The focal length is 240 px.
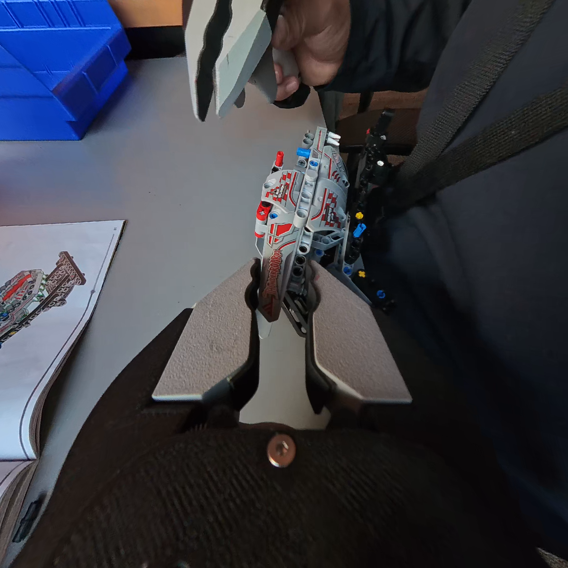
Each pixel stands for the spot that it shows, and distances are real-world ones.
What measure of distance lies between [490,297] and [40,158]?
1.515ft

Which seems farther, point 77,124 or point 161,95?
point 161,95

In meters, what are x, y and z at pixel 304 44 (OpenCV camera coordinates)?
(0.018, -0.215, 0.214)

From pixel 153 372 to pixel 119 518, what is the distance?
0.112 ft

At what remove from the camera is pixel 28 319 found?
0.19 metres

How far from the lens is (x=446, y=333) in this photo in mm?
155

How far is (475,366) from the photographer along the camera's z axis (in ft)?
0.46

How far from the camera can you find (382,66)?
0.25 meters

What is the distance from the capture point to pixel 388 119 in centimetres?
15.0

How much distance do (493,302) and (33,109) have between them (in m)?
0.46

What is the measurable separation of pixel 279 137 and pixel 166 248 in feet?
0.64

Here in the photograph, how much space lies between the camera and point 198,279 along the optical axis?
204 mm

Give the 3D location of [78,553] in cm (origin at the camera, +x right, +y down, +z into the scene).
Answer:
(-3.3, 4.3, 3.8)

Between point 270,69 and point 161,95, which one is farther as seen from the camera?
point 161,95

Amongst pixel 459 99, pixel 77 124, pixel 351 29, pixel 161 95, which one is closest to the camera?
pixel 459 99

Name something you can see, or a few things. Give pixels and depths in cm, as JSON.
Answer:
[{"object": "blue plastic bin", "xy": [58, 67], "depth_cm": 38.3}, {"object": "open instruction booklet", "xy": [46, 322], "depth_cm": 18.4}]

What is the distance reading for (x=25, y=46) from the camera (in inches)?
14.29

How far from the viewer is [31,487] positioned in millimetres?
139
